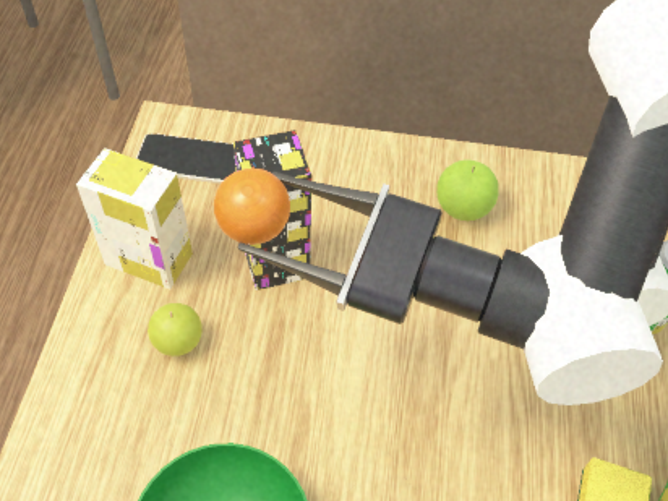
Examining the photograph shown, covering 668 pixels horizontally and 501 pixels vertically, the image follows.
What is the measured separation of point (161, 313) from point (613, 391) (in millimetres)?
497

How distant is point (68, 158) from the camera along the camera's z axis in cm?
189.5

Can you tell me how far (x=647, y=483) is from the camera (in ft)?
2.704

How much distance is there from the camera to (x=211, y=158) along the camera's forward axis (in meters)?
1.093

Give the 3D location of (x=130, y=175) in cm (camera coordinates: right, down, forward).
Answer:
(-22.5, -8.3, 87.4)

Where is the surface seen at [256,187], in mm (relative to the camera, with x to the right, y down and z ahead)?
(-63, -51, 643)

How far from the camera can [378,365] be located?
3.051ft

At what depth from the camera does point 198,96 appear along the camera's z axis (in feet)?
4.838

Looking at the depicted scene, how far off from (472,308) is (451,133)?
887 mm

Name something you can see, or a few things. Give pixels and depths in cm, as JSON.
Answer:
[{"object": "box", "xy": [137, 218], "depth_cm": 87.1}, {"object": "phone", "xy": [188, 156], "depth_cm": 109.3}]

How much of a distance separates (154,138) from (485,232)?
47.4cm

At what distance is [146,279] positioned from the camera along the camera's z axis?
98.2cm

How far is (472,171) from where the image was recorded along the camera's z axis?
3.295ft

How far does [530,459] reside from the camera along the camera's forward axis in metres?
0.872
